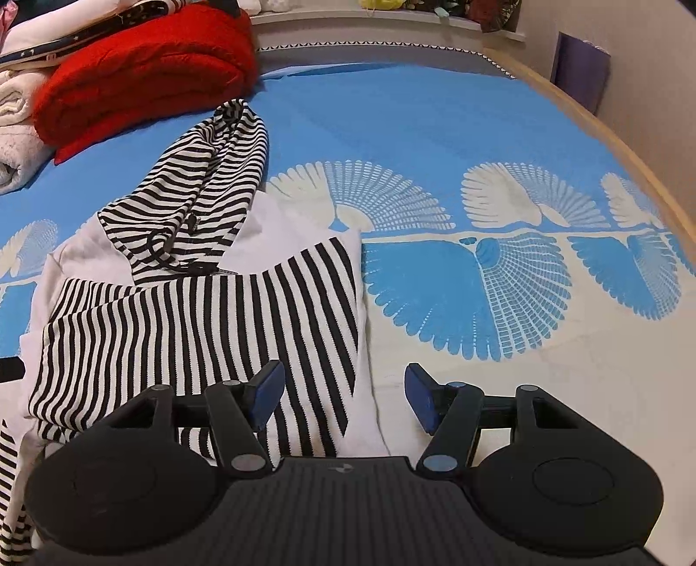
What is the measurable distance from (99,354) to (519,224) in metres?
0.512

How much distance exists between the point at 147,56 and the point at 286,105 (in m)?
0.320

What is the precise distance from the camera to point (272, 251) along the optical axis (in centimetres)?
33.7

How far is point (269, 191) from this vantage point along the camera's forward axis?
15.98 inches

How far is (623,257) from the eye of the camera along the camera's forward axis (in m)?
0.342

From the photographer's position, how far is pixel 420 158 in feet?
1.475

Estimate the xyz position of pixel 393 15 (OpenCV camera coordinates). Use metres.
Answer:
(0.160, -0.949, 0.807)

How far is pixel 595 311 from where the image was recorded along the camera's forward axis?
0.296m

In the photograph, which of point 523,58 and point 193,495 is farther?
point 523,58

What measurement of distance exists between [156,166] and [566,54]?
1.225 m

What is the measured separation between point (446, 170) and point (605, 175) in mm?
363

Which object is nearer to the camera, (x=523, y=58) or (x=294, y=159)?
(x=294, y=159)

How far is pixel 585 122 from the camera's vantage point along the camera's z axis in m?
0.558

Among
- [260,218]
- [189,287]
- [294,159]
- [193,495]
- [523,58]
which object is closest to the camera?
[193,495]

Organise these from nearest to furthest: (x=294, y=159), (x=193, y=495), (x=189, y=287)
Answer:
(x=193, y=495) → (x=189, y=287) → (x=294, y=159)

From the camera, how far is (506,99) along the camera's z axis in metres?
0.626

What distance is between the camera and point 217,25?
49.3cm

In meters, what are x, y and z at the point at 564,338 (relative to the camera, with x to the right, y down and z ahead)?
(0.225, 0.048, 0.279)

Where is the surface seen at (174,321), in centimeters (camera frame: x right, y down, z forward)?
(-16.6, 2.8, 28.3)

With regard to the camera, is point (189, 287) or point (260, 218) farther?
point (260, 218)

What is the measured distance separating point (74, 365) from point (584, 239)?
2.124 ft

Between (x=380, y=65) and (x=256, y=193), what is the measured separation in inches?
24.97

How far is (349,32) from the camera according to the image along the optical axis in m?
0.856
